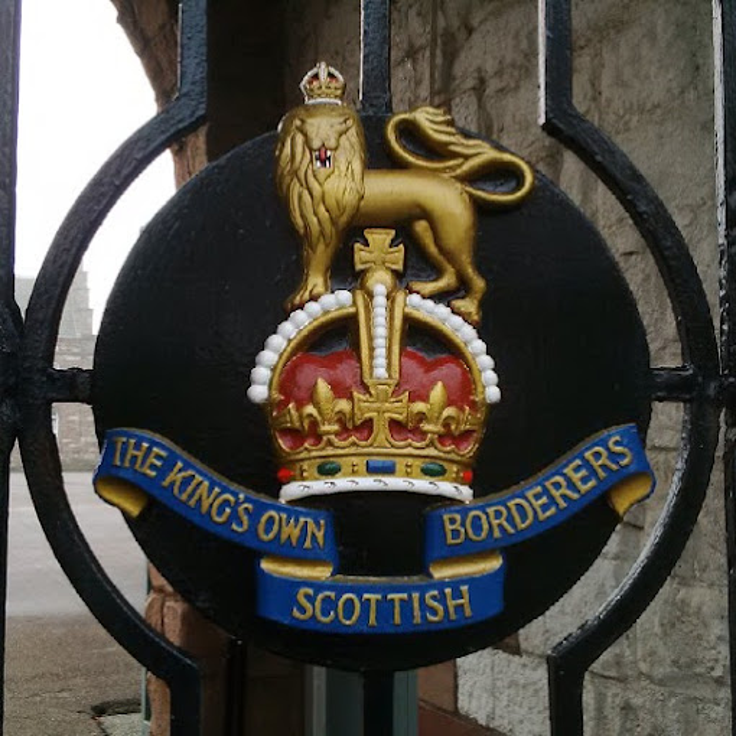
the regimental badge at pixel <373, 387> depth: 1100 mm
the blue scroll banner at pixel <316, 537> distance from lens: 1092 mm
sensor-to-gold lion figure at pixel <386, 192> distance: 1114 mm
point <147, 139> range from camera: 1111 mm
